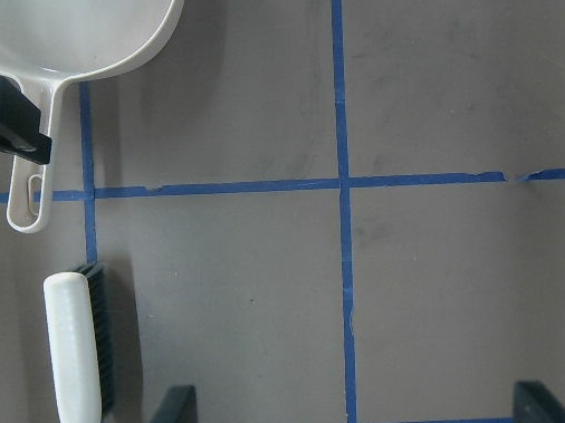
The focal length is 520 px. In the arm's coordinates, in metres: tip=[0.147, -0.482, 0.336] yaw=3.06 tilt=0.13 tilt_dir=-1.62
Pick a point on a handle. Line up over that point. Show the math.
Handle: at (69, 318)
Going straight down, the gripper lands at: (330, 281)
Offset right in the image ≈ -0.225 m
Offset up in the image ≈ -0.021 m
Image right, in the arm's axes = (cos(yaw), sin(yaw)) = (cos(3.06), sin(3.06)) = (-0.997, 0.082)
Image up, in the arm's axes = (-sin(yaw), cos(yaw)) = (-0.082, -0.997)
Move = offset right × image right + offset up × image up = -0.225 × (-0.997, 0.082) + (-0.021) × (-0.082, -0.997) = (0.226, 0.002) m
New position = tip + move = (0.147, -0.482) + (0.226, 0.002) = (0.373, -0.480) m
Length of the move = √(0.226² + 0.002²) = 0.226 m
Lined up to begin with (within 0.02 m)? 0.226 ≥ 0.02, so no
